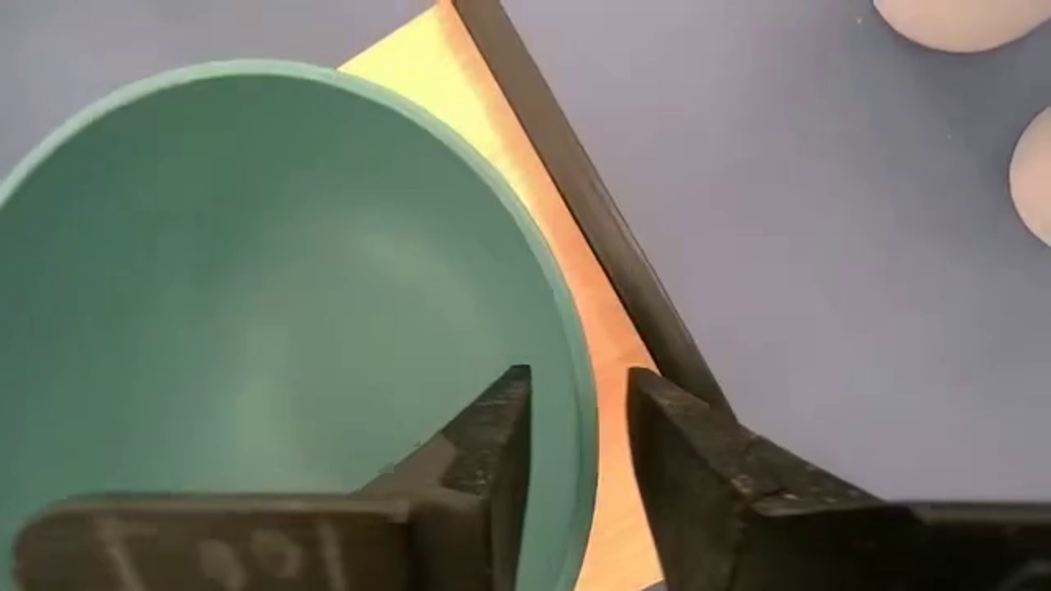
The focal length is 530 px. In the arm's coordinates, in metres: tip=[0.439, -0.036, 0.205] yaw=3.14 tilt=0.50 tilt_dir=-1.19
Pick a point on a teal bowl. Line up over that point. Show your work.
Teal bowl: at (283, 279)
Where the gripper would land: (577, 387)
Error right in the image ≈ -0.086 m
Error up in the image ≈ 0.028 m
Image right, in the arm's axes = (cos(yaw), sin(yaw)) = (cos(3.14), sin(3.14)) = (-1.000, 0.002)
Image up, in the arm's axes = (-sin(yaw), cos(yaw)) = (-0.002, -1.000)
Move = error right × image right + error up × image up = -0.086 × (-1.000, 0.002) + 0.028 × (-0.002, -1.000) = (0.086, -0.028) m
New position = tip + move = (0.439, -0.036) + (0.086, -0.028) = (0.525, -0.064) m
Distance to move = √(0.086² + (-0.028)²) = 0.090 m
Lined up already (within 0.02 m)? 0.090 ≥ 0.02, so no
